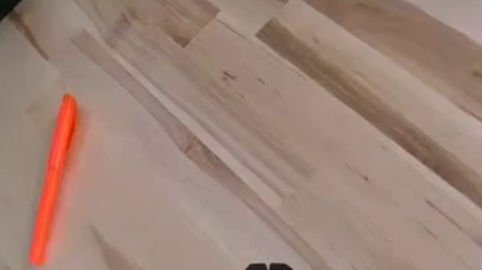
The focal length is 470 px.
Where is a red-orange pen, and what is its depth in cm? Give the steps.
Location: (69, 108)
Opposite edges: (34, 265), (71, 95)
Size in the image = sqrt((71 - 34)^2 + (265 - 95)^2) = 174 px
True size: about 13.9 cm
Distance = focal length * true size / size in the image = 470 * 13.9 / 174 = 37.5 cm
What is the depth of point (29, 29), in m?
0.44
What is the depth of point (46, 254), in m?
0.36
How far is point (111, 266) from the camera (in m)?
0.34
